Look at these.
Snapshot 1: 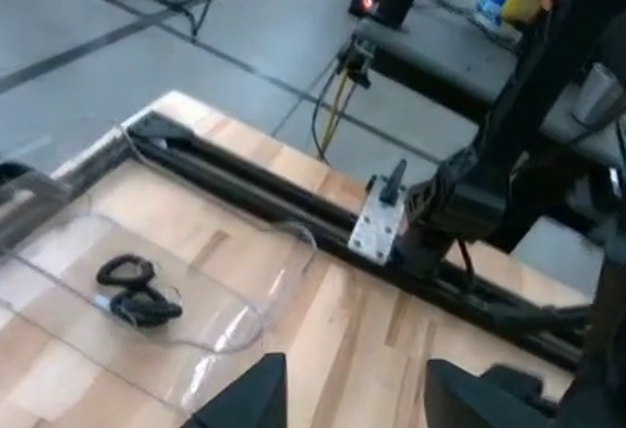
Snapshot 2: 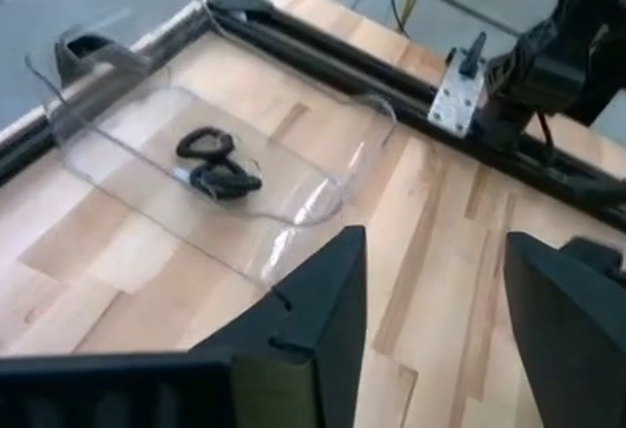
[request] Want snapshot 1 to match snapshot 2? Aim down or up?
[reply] down
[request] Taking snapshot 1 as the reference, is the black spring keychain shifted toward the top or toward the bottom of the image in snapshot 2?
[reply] toward the top
